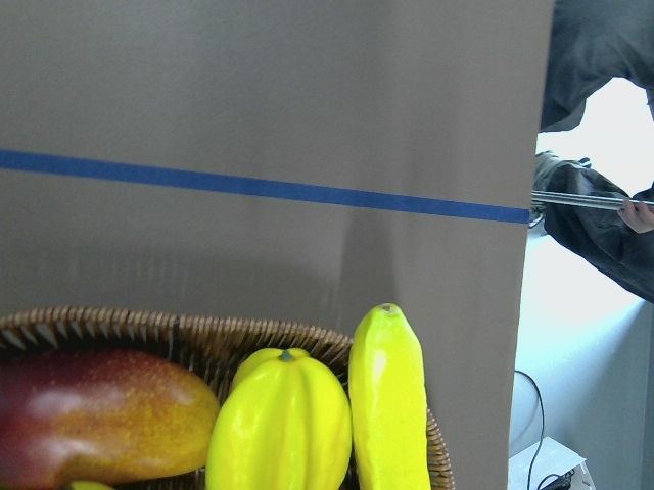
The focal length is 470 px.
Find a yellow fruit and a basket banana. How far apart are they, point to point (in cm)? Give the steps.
Yellow fruit: pixel (280, 424), depth ≈ 21.1 cm
Basket banana: pixel (388, 398), depth ≈ 21.6 cm
Difference across the image ≈ 5.0 cm
Depth difference = 21.6 − 21.1 = 0.5 cm
Total distance = √(difference across the image² + depth difference²) = √(5.0² + 0.5²) = 5.0 cm
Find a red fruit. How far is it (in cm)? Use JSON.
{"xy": [91, 418], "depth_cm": 20.4}
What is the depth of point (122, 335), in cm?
23.2
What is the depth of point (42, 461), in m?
0.198
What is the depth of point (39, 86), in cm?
25.5
